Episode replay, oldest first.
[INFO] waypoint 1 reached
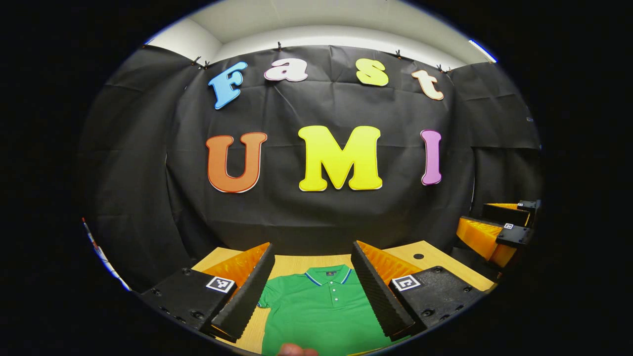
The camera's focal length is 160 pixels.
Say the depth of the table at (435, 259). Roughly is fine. 44 cm
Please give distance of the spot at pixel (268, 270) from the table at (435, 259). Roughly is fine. 70 cm
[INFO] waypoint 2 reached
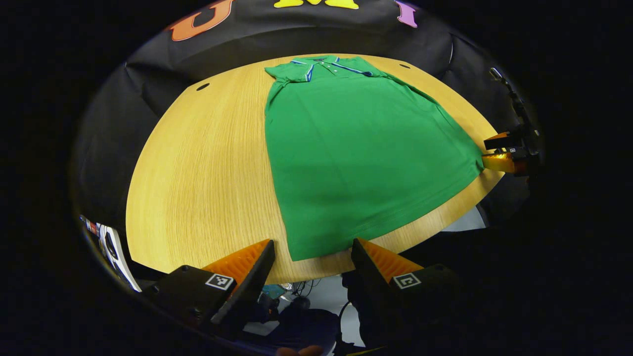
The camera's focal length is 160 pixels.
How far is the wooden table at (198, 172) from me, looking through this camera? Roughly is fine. 18 cm
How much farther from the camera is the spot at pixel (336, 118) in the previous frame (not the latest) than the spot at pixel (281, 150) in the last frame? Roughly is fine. 43 cm
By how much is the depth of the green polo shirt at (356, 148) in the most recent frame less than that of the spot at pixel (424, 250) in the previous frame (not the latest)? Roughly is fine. 36 cm
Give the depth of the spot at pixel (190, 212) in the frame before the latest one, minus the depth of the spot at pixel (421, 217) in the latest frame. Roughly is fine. 44 cm
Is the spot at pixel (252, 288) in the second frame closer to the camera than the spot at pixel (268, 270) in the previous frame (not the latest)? yes
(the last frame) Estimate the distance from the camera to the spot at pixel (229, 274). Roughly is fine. 8 cm
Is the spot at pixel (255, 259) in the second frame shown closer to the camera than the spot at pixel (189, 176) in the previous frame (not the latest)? yes
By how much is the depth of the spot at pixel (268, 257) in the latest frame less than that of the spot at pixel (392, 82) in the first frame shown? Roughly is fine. 50 cm
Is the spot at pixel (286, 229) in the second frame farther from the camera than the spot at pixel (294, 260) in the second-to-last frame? no
